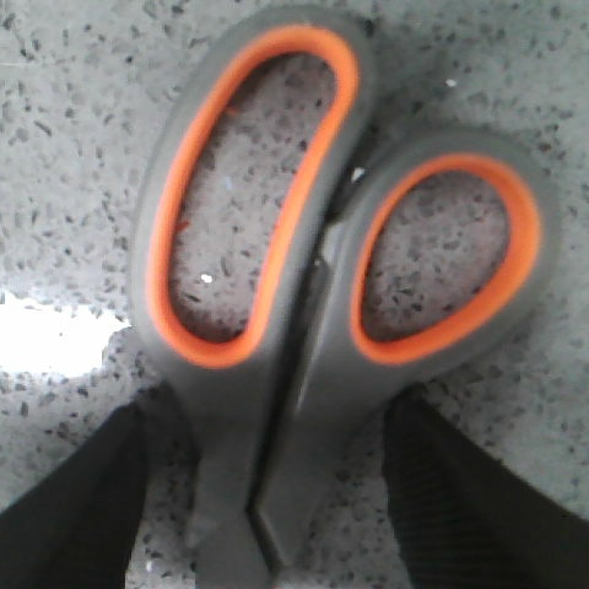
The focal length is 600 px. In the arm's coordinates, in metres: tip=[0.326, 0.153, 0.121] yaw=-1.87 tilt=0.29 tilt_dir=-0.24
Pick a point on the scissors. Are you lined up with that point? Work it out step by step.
Scissors: at (271, 426)
Going straight down, the gripper lands at: (273, 444)
Gap right in the picture ≈ -0.001 m
Gap up in the picture ≈ 0.003 m
Picture right, in the arm's axes = (cos(yaw), sin(yaw)) = (cos(-1.87), sin(-1.87)) = (-0.295, -0.956)
Picture up, in the arm's axes = (-sin(yaw), cos(yaw)) = (0.956, -0.295)
Move = gap right × picture right + gap up × picture up = -0.001 × (-0.295, -0.956) + 0.003 × (0.956, -0.295) = (0.003, 0.000) m
New position = tip + move = (0.326, 0.153) + (0.003, 0.000) = (0.329, 0.153) m
Distance to move = √(0.003² + 0.000²) = 0.003 m
Lined up (within 0.02 m)? 0.003 < 0.02, so yes
